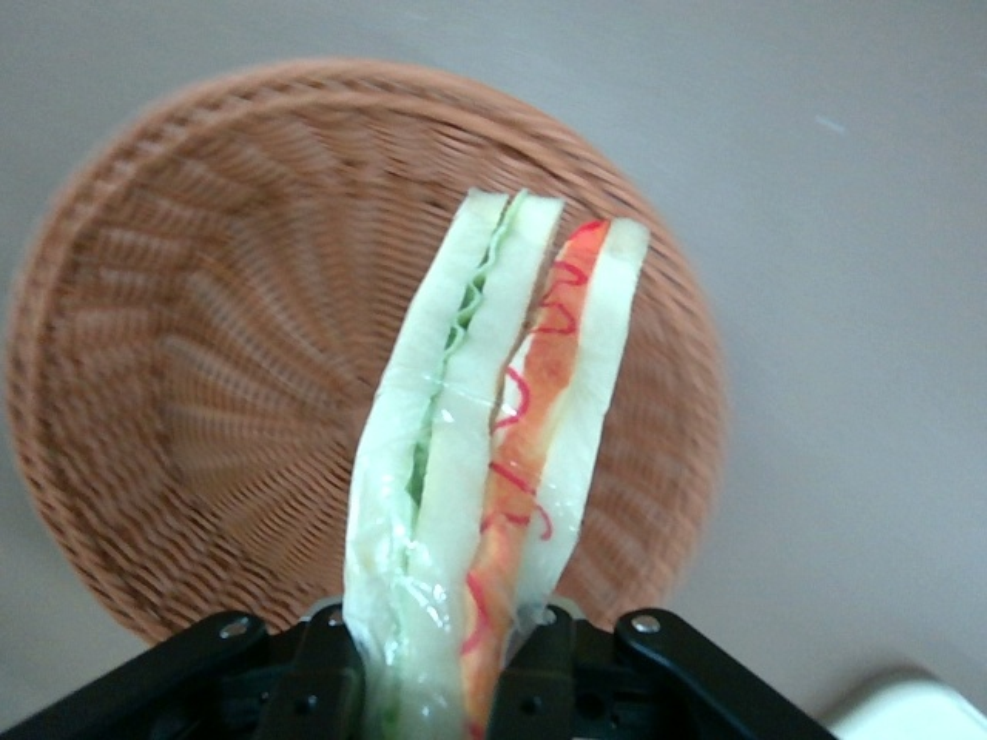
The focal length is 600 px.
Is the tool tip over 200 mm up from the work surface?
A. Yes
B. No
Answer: B
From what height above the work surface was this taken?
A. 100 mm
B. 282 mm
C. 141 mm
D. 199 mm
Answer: B
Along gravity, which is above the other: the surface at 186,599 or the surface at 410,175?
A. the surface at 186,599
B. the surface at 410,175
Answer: A
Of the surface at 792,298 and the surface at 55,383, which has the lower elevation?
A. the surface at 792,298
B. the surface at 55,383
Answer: A
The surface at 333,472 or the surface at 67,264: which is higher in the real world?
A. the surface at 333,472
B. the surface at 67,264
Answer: B
